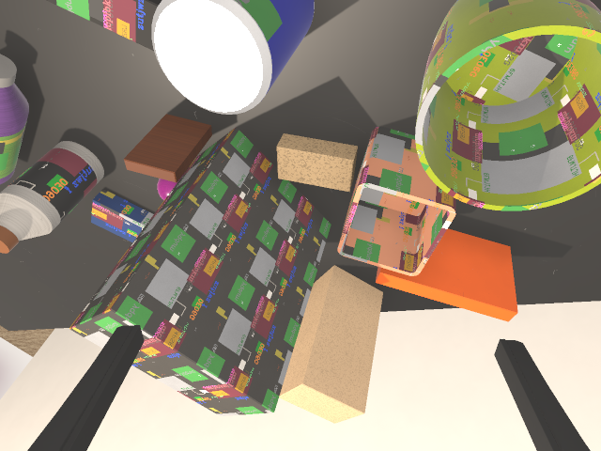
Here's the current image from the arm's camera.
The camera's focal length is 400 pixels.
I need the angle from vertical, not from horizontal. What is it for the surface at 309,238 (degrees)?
0°
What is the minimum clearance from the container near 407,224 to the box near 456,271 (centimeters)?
0.4 cm
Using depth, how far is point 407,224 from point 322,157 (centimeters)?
11.3 cm
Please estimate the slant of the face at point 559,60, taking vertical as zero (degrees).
90°
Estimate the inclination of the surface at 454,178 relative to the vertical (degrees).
0°
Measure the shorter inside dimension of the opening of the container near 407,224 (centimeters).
6.9 cm
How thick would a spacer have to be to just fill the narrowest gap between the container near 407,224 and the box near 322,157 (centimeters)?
0.4 cm
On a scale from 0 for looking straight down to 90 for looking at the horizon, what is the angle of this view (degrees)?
48°
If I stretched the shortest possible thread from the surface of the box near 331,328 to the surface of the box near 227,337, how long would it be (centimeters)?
6.0 cm
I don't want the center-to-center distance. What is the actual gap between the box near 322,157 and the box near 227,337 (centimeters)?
1.0 cm
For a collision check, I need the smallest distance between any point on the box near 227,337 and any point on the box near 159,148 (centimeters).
0.8 cm
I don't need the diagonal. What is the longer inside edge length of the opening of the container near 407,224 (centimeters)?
8.4 cm
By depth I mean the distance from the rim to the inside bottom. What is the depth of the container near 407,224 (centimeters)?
7.6 cm
